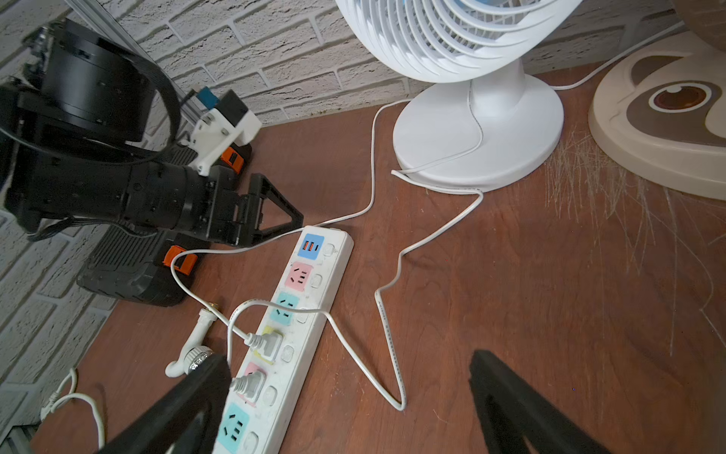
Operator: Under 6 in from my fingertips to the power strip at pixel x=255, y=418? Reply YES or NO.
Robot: NO
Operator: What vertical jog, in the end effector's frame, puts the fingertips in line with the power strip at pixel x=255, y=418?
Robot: down by 8.0 in
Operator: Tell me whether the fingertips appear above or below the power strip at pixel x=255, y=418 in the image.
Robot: above
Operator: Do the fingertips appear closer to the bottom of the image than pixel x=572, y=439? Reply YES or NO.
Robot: NO
